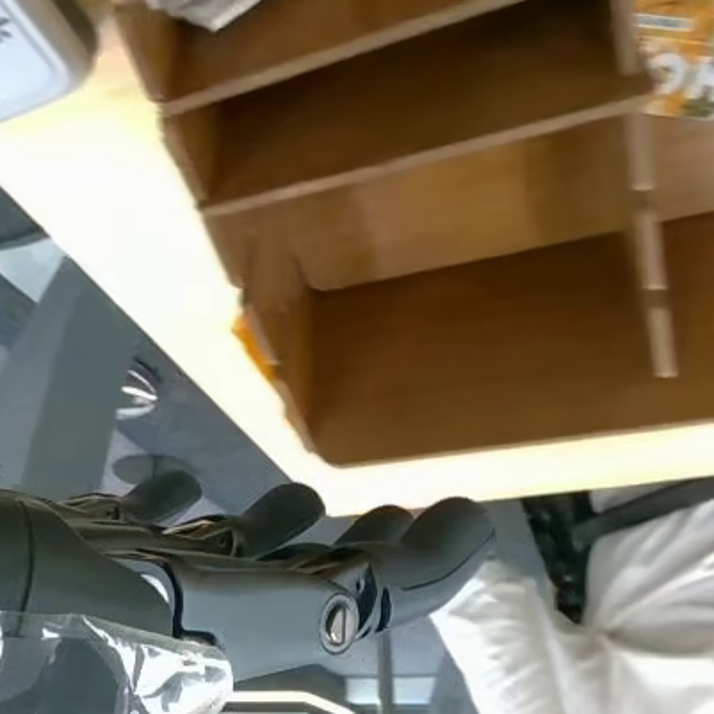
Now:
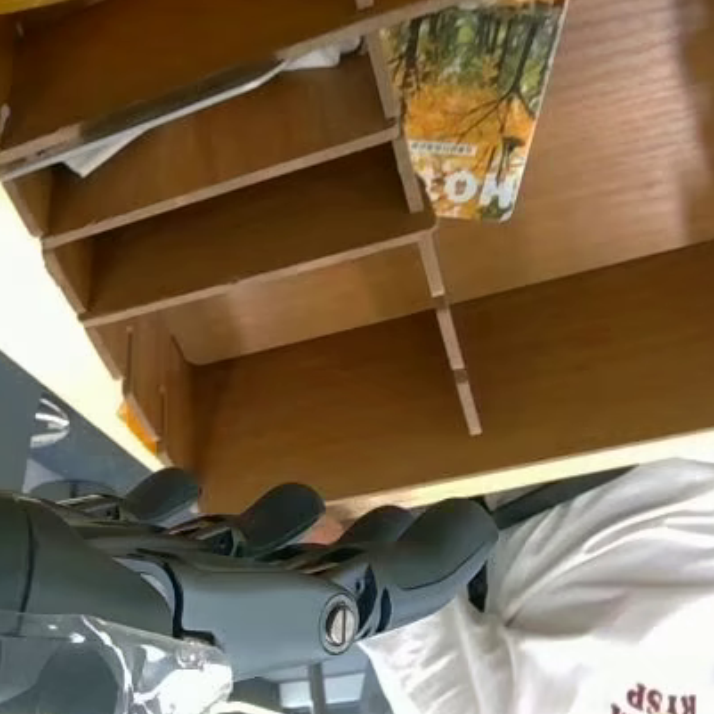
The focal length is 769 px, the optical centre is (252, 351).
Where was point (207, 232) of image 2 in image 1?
[354, 110]
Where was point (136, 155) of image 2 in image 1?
[278, 9]
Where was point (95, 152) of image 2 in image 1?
[230, 1]
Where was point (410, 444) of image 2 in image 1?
[577, 387]
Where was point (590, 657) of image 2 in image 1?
[705, 683]
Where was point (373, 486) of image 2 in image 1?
[529, 434]
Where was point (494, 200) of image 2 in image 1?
[706, 92]
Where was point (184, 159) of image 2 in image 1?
[337, 8]
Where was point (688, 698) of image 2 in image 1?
out of view
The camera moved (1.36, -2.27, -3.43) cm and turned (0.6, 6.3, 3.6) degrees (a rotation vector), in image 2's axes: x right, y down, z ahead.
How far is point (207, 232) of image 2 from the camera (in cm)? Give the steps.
Same point in image 1: (354, 110)
Lens distortion: small
Without the rotation = (354, 110) rotated by (-0.6, -6.3, -3.6) degrees = (254, 117)
Shift in y = 117 - 232 = -115 px
Pixels from centre = 117 - 351 = -234 px
Depth = (focal length * move down - pixels from centre * move ahead) / shift = (769 * (-2.27) - (-234) * (-3.43)) / (-115) = (-1745.63 - 802.62) / (-115) = -2548.25 / (-115) = 22.2 cm
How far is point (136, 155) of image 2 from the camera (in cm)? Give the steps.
Same point in image 1: (278, 9)
Lens distortion: small
Without the rotation = (278, 9) rotated by (-0.6, -6.3, -3.6) degrees = (172, 19)
Shift in y = 19 - 155 = -136 px
Pixels from centre = 19 - 351 = -332 px
Depth = (focal length * move down - pixels from centre * move ahead) / shift = (769 * (-2.27) - (-332) * (-3.43)) / (-136) = (-1745.63 - 1138.76) / (-136) = -2884.39 / (-136) = 21.2 cm
